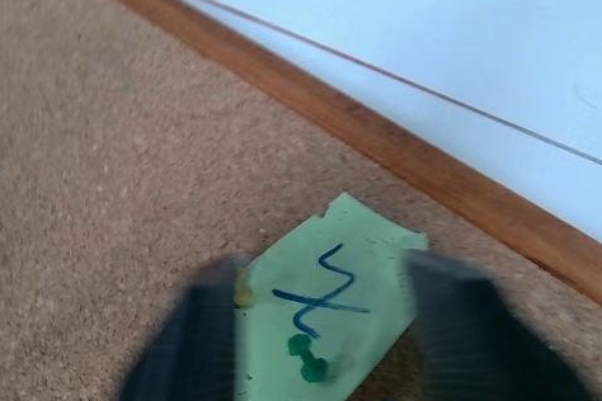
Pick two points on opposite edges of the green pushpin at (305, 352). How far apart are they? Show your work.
Actual span ≈ 1.5 cm
Edge pixels: (296, 335), (322, 382)
Span in the image = √((322 - 296)² + (382 - 335)²) = 54 px
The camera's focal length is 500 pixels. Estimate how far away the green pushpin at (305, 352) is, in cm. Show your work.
Distance = focal length · actual span / span in the image = 500 · 1.5 / 54 = 13.9 cm
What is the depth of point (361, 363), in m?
0.14
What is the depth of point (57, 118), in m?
0.19
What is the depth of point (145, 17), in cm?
22.7
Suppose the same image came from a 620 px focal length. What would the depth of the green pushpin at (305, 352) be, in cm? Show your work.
Distance = focal length · actual span / span in the image = 620 · 1.5 / 54 = 17.2 cm
